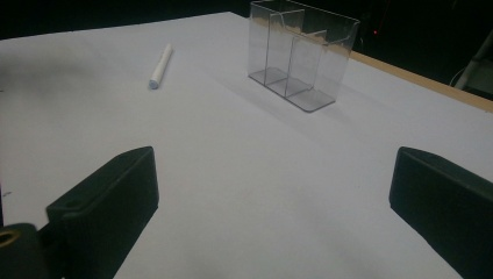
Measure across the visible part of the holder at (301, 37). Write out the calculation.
Real size ≈ 13.4 cm
Edges: (248, 42), (345, 69)
Size in pixels = sqrt((345 - 248)^2 + (69 - 42)^2) = 101 px
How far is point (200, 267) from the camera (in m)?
0.162
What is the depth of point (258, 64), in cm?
35.3
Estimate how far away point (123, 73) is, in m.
0.371
